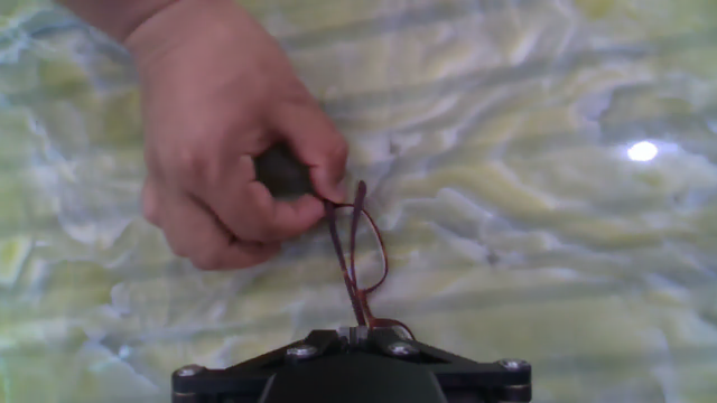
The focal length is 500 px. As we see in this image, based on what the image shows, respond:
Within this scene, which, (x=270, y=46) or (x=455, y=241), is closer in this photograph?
(x=270, y=46)

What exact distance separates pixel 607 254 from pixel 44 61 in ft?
1.157

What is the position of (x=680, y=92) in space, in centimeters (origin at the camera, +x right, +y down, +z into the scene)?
(16.5, -5.4, 26.3)

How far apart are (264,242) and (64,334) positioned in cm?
16.4

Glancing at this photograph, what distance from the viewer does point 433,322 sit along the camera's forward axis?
28.6 centimetres

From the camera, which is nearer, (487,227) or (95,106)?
(487,227)

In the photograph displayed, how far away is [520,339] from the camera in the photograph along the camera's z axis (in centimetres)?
27.9

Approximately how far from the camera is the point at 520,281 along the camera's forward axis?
278mm

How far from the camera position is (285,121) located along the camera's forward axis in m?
0.241

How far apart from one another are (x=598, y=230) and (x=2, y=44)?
1.236 feet

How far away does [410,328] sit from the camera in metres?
0.288

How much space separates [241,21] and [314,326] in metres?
0.171

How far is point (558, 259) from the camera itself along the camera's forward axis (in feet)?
0.902

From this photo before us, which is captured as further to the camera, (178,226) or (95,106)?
(95,106)

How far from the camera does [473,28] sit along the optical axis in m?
0.278

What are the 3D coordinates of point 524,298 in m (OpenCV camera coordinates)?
(0.089, 0.056, 0.278)

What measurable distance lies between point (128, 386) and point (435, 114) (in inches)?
9.86

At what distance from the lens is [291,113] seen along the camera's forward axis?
9.50 inches

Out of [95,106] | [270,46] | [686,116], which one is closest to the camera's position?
[270,46]

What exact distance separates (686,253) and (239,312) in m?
0.249

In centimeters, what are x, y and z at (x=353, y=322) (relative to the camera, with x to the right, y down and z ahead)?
(-0.5, 7.3, 29.4)

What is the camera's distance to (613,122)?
26.8cm

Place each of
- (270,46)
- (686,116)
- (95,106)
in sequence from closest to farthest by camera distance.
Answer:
1. (270,46)
2. (686,116)
3. (95,106)
